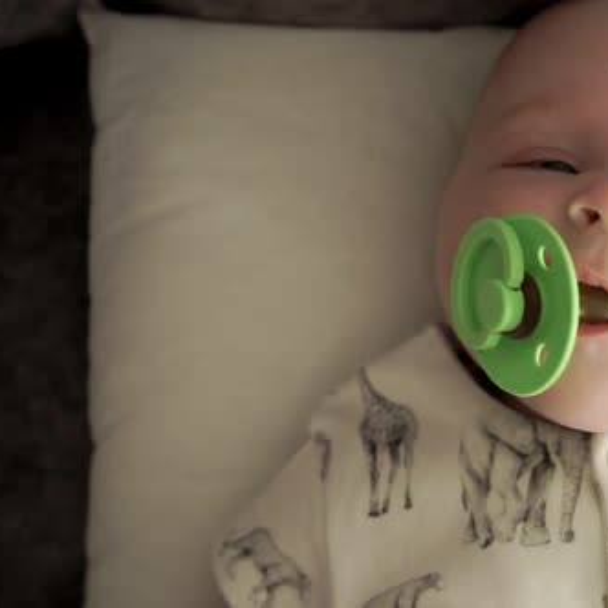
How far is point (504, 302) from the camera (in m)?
0.40
